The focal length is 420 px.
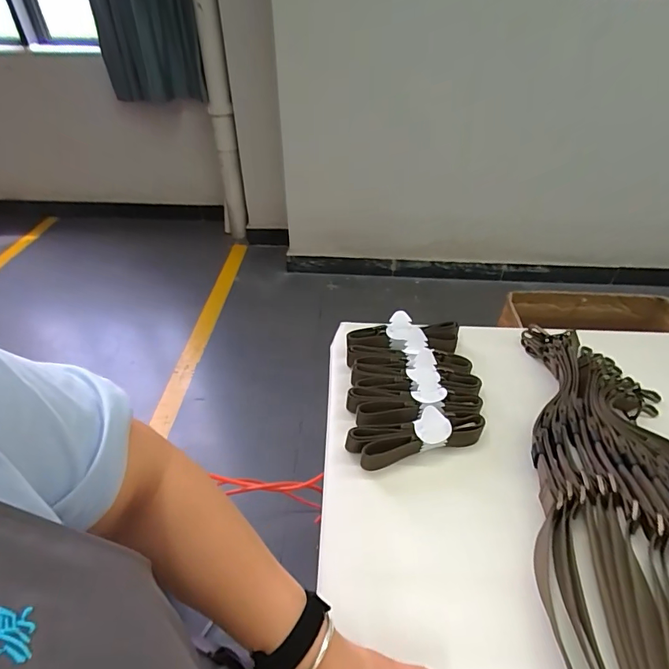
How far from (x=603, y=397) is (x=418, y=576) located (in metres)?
0.375

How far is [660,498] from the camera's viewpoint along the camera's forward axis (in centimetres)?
50.3

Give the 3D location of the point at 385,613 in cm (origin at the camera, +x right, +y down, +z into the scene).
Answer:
(5.3, 29.5, 44.8)

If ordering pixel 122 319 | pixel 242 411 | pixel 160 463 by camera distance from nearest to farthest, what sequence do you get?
pixel 160 463, pixel 242 411, pixel 122 319

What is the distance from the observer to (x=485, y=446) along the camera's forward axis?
59.7cm

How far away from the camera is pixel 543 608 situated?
0.448m

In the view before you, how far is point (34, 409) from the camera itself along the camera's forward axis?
0.232 meters

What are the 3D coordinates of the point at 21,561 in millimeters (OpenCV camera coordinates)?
(-117, 85, 158)

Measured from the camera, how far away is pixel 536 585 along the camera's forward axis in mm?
464

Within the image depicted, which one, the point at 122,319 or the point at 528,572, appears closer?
the point at 528,572

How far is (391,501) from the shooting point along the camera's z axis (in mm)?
539

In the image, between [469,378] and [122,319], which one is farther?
[122,319]

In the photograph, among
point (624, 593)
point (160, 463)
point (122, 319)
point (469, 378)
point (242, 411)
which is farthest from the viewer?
point (122, 319)

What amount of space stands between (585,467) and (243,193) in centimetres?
228.0

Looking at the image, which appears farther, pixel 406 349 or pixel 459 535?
pixel 406 349

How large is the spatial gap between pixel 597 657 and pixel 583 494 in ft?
0.528

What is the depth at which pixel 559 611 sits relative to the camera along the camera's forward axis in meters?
0.445

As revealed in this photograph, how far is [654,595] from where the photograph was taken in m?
0.445

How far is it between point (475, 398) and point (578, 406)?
145 millimetres

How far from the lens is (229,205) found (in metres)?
2.564

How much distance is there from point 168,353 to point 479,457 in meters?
2.130

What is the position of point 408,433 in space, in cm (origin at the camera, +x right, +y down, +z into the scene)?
(9.8, 13.1, 56.6)

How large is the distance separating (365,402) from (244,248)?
226.2 centimetres
